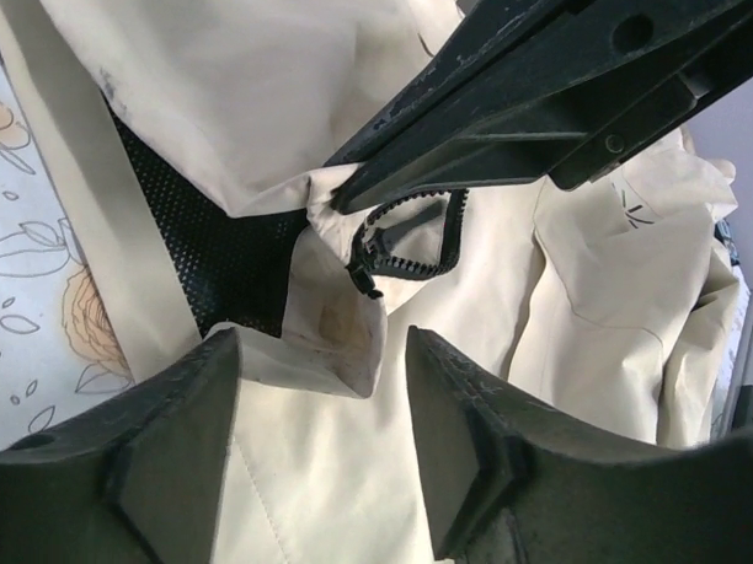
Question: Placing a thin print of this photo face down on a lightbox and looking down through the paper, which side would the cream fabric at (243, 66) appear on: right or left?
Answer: Right.

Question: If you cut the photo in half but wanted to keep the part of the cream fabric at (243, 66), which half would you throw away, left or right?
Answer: Right.

